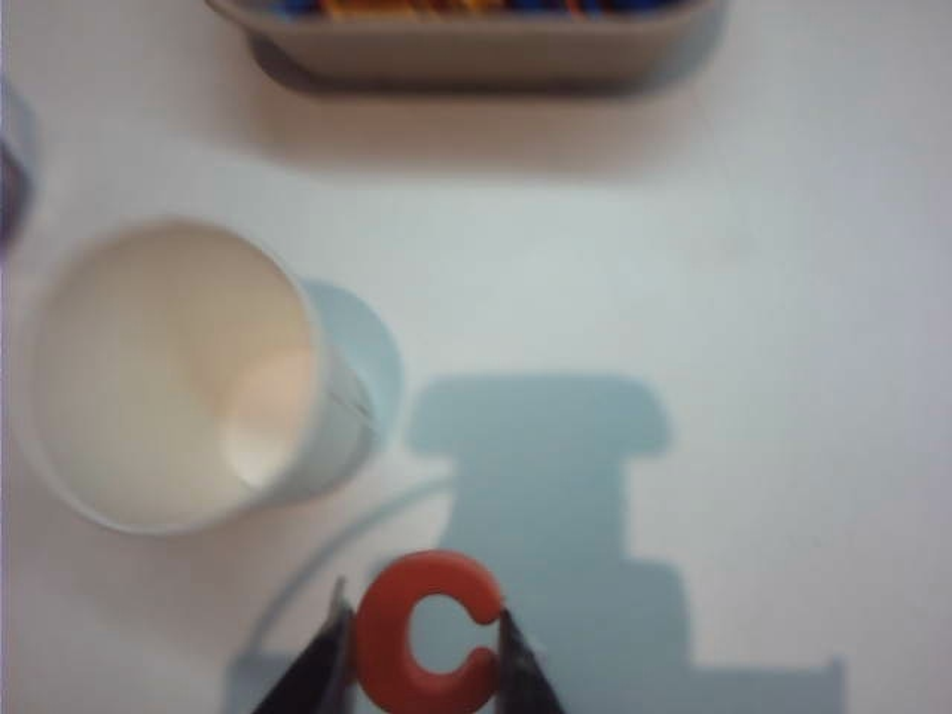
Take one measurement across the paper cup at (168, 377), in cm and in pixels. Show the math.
Real size ≈ 7.3 cm
Edges: (15, 422), (325, 332)
Size in the image = √((325 - 15)² + (422 - 332)²) = 323 px
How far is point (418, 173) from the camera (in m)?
0.256
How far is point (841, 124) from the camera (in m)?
0.245
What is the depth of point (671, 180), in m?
0.246
